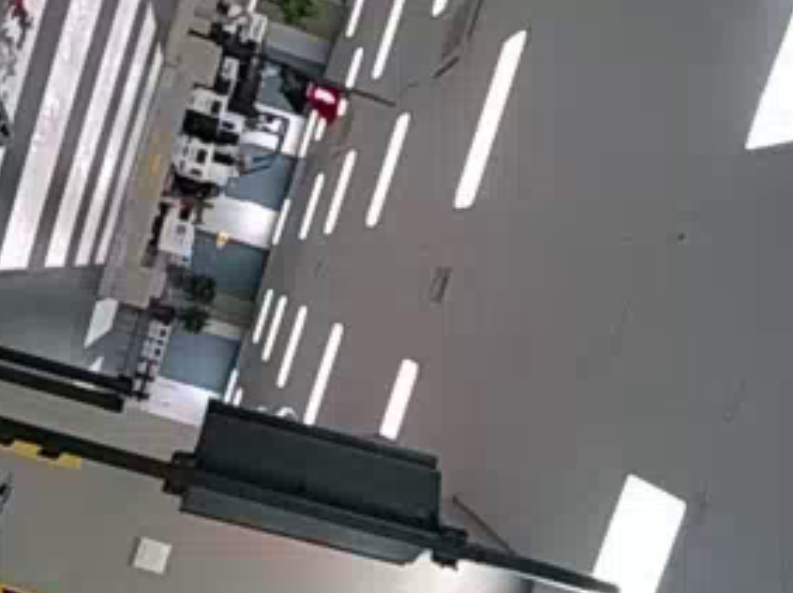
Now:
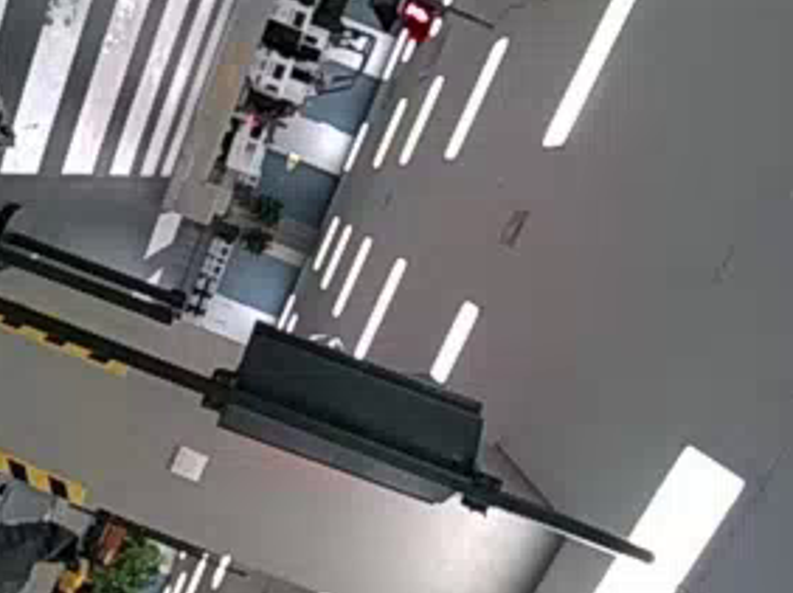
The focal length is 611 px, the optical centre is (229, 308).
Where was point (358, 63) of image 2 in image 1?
[274, 143]
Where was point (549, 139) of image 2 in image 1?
[459, 201]
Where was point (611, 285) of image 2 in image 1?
[535, 330]
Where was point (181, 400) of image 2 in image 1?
[140, 488]
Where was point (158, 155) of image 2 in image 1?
[91, 244]
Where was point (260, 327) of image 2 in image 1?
[212, 405]
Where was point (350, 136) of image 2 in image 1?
[274, 211]
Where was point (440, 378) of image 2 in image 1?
[391, 436]
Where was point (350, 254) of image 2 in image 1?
[287, 324]
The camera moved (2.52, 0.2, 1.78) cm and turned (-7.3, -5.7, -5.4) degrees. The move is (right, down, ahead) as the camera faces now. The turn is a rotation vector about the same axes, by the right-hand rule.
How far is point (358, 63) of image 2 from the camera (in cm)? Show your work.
In image 1: (274, 143)
Lens distortion: small
With the camera's turn undone = (274, 143) rotated by (7.3, 5.7, 5.4) degrees = (359, 61)
Disparity in y = 61 - 63 = -2 px, too small to triangulate
Depth by eye: about 1012.8 cm
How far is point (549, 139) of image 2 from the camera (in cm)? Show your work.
In image 1: (459, 201)
Lens distortion: small
With the camera's turn undone = (459, 201) rotated by (7.3, 5.7, 5.4) degrees = (553, 139)
Disparity in x = 553 - 549 = 4 px, too small to triangulate
Depth by eye: about 397.7 cm
